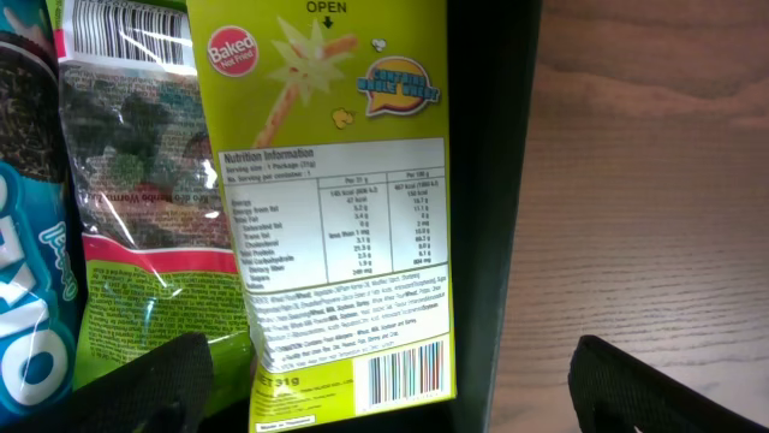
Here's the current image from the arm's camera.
Q1. How far off is the green packet at pixel <325, 76> from the fingertips in each gripper direction?
A1. Left by 18 mm, up by 58 mm, forward by 55 mm.

